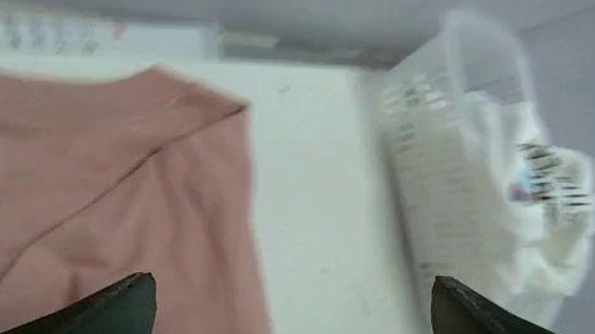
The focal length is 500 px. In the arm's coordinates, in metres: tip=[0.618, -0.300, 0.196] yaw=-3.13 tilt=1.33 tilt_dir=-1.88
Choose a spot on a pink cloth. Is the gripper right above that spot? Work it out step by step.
Pink cloth: at (58, 188)
Spot straight below the gripper: (42, 320)
Offset right in the image ≈ -0.004 m
Offset up in the image ≈ 0.070 m
Image right, in the arm's axes = (cos(yaw), sin(yaw)) = (cos(-3.13), sin(-3.13)) = (-1.000, -0.012)
Image up, in the arm's axes = (-sin(yaw), cos(yaw)) = (0.012, -1.000)
Move = offset right × image right + offset up × image up = -0.004 × (-1.000, -0.012) + 0.070 × (0.012, -1.000) = (0.005, -0.070) m
Goal = tip + move = (0.618, -0.300) + (0.005, -0.070) = (0.623, -0.370) m
Length of the move = √(0.005² + (-0.070)²) = 0.070 m
Lined up (within 0.02 m)? 0.070 ≥ 0.02, so no
